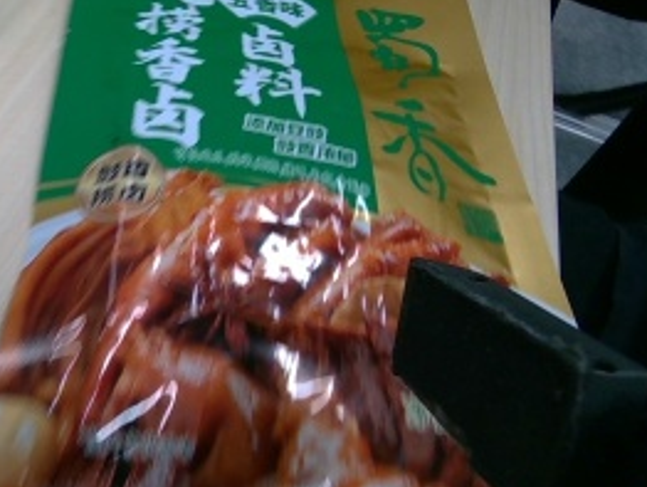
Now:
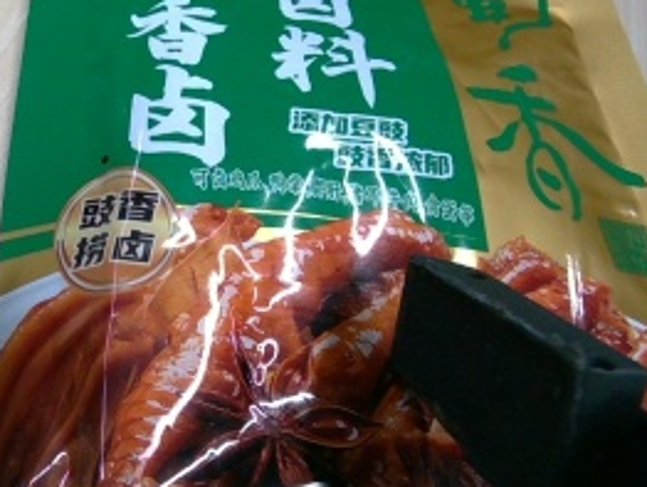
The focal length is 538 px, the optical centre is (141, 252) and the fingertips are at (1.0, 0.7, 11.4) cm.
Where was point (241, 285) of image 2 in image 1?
[206, 218]
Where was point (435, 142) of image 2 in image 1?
[346, 143]
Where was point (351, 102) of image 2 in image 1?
[288, 114]
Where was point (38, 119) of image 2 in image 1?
[69, 112]
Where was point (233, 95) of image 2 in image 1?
[206, 104]
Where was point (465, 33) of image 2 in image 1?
[375, 76]
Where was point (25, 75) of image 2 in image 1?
[61, 82]
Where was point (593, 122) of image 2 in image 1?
[462, 140]
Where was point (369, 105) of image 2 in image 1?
[300, 116]
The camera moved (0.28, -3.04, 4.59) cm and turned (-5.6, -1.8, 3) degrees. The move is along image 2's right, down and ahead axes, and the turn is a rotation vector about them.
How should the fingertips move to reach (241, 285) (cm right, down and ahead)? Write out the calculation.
Same point in image 1: (206, 218)
Lens distortion: small
With the camera's turn undone = (206, 218) rotated by (5.6, 1.8, -3) degrees = (221, 161)
Shift in y = 161 - 285 = -124 px
Pixels from centre = 161 - 252 = -91 px
Depth = (focal length · move down - pixels from centre · move ahead) / shift = (538 · (-3.04) - (-91) · 4.59) / (-124) = (-1635.52 - (-417.69)) / (-124) = -1217.83 / (-124) = 9.8 cm
Right of the camera = (x - centre x) · depth / focal length = (241 - 141) · 9.8 / 538 = 1.8 cm
Down from the camera = (y - centre y) · depth / focal length = (285 - 252) · 9.8 / 538 = 0.6 cm
Offset = (right, down, depth) - fingertips = (1.8, 0.6, 9.8) - (1.0, 0.7, 11.4) = (0.8, -0.1, -1.6) cm
Between the fingers? yes
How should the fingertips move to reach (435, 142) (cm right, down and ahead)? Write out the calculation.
Same point in image 1: (346, 143)
Lens distortion: small
With the camera's turn undone = (346, 143) rotated by (5.6, 1.8, -3) degrees = (364, 74)
Shift in x = 364 - 435 = -71 px
Pixels from centre = 364 - 141 = 223 px
Depth = (focal length · move right - pixels from centre · move ahead) / shift = (538 · 0.28 - 223 · 4.59) / (-71) = (150.64 - 1023.57) / (-71) = -872.93 / (-71) = 12.3 cm
Right of the camera = (x - centre x) · depth / focal length = (435 - 141) · 12.3 / 538 = 6.7 cm
Down from the camera = (y - centre y) · depth / focal length = (142 - 252) · 12.3 / 538 = -2.5 cm
Offset = (right, down, depth) - fingertips = (6.7, -2.5, 12.3) - (1.0, 0.7, 11.4) = (5.7, -3.2, 0.9) cm
Between the fingers? no
